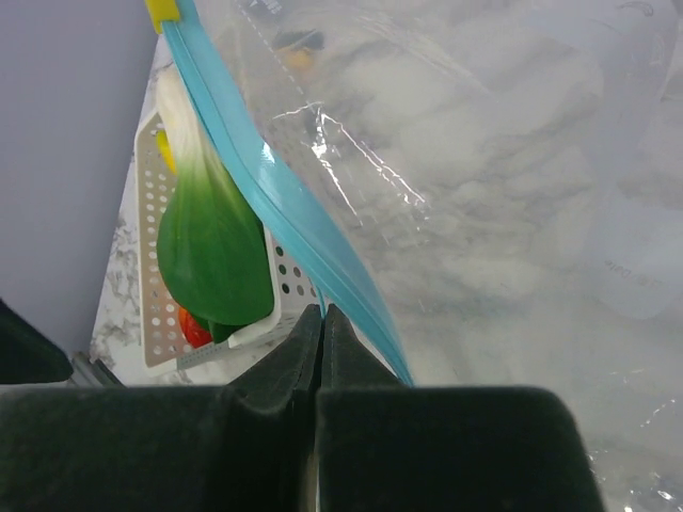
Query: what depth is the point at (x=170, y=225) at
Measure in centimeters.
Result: Its depth is about 29.9 centimeters.
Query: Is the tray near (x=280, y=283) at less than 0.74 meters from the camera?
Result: Yes
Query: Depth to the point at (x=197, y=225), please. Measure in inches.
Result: It's 11.4 inches away.
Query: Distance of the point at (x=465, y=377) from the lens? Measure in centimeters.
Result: That's 28.4 centimeters.
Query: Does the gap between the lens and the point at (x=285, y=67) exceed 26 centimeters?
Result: Yes
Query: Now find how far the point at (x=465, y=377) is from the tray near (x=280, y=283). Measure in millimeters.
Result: Best guess: 145 millimeters.
